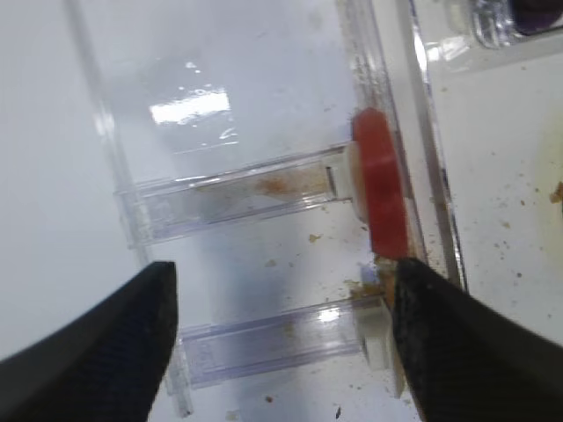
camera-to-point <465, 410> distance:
7 centimeters
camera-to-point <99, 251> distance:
29 centimeters
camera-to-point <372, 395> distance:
29 centimeters
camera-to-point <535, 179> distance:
27 centimeters
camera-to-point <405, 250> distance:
23 centimeters
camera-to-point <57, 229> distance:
29 centimeters
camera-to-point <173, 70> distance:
27 centimeters
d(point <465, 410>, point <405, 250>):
17 centimeters
